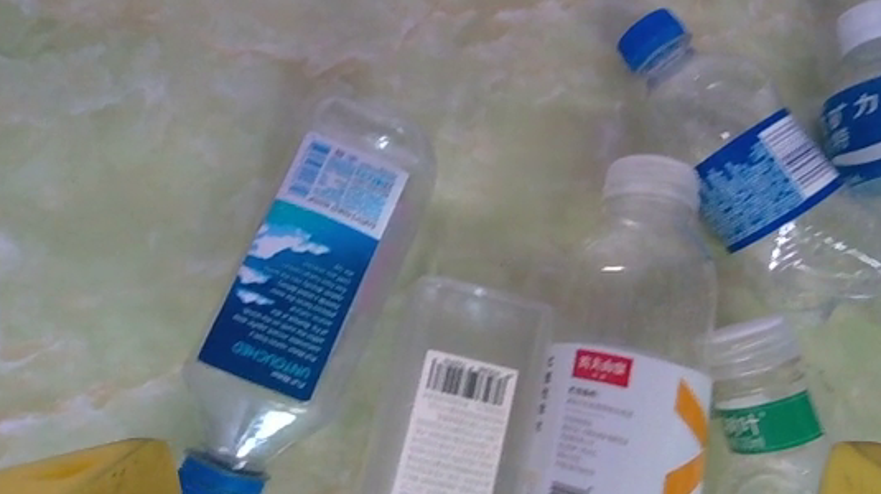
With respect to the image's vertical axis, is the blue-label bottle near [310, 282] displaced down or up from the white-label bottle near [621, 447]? up
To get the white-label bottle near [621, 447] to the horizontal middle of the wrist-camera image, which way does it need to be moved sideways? left
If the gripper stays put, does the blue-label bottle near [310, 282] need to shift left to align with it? No.
